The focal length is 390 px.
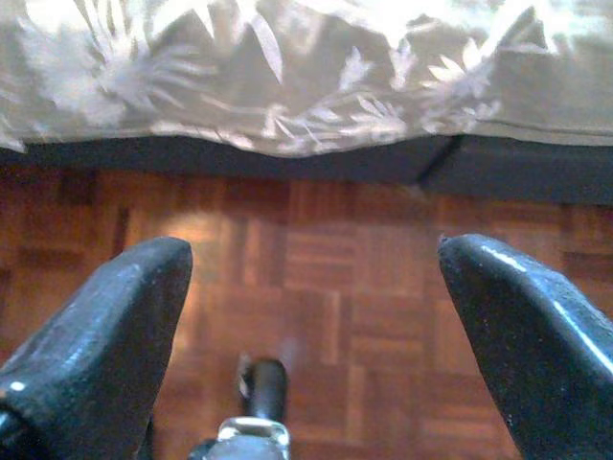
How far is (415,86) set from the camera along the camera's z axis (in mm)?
408

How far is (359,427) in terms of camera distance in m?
0.67

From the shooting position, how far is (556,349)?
0.06m

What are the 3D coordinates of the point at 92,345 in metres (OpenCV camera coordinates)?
(-0.033, 0.018, 0.058)

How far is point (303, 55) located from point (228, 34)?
73mm

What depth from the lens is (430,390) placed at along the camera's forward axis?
674mm

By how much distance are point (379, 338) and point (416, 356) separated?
2.81 inches

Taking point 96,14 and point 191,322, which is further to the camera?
point 191,322

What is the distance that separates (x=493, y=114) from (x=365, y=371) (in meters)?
0.47

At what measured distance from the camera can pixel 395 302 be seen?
692 mm

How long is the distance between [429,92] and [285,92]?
15.7 cm

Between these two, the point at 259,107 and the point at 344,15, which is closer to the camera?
the point at 344,15

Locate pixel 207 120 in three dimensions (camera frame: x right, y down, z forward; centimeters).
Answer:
(-12.2, -13.0, 46.7)

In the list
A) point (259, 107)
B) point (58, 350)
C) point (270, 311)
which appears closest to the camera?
point (58, 350)

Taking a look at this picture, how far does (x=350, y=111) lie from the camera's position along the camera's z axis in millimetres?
447

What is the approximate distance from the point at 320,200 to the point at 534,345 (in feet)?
2.15

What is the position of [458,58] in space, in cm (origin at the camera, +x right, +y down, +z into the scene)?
(15.1, -16.7, 37.8)

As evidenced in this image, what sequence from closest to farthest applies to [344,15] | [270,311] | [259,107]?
[344,15] → [259,107] → [270,311]

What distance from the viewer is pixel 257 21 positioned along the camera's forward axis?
0.34m

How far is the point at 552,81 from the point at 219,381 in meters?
0.67

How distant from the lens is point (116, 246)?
2.382 feet

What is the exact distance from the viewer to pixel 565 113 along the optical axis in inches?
17.80
